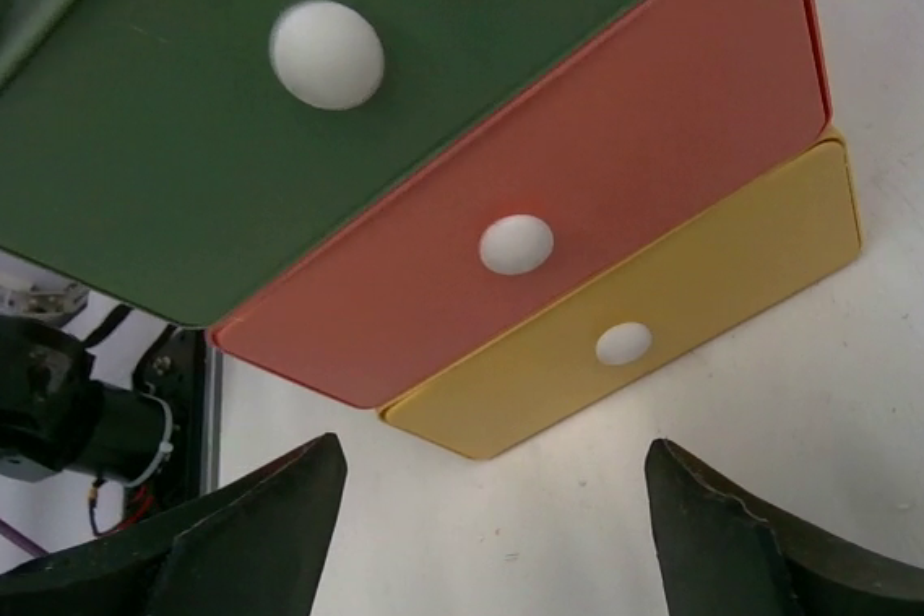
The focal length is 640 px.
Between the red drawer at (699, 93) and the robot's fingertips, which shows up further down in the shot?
the robot's fingertips

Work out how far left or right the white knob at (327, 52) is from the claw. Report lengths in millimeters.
left 32

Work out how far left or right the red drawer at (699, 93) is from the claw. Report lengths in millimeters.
right 51

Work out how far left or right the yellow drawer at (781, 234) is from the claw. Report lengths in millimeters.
right 94

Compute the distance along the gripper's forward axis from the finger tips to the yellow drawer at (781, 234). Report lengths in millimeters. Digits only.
93

